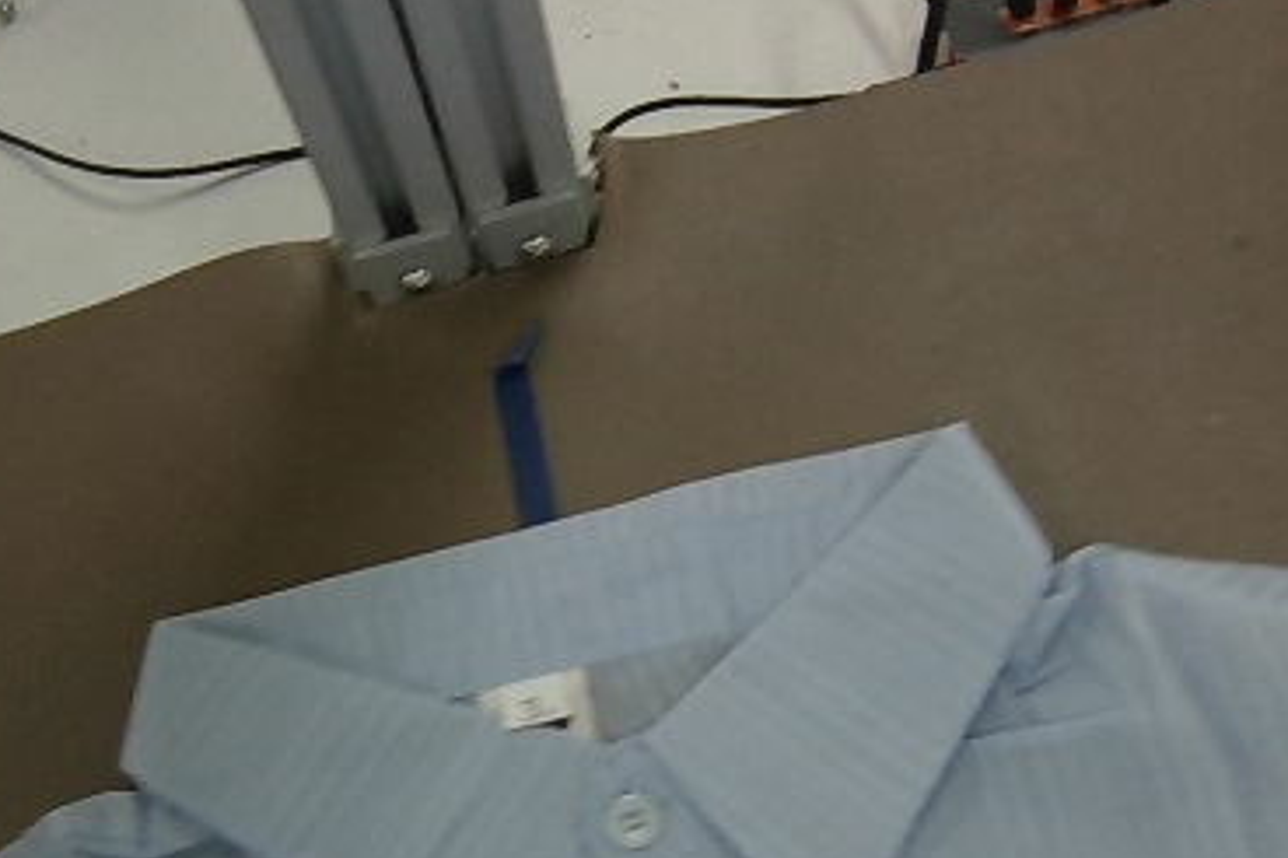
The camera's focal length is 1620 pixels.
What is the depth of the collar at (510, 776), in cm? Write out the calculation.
Physical size ≈ 18.4 cm
Endpoints: (231, 843), (1007, 658)
Apparent size = sqrt((1007 - 231)^2 + (843 - 658)^2) = 798 px
Distance = focal length * physical size / apparent size = 1620 * 18.4 / 798 = 37.4 cm
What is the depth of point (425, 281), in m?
0.425
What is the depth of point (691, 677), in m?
0.379
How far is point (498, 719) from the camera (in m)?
0.382
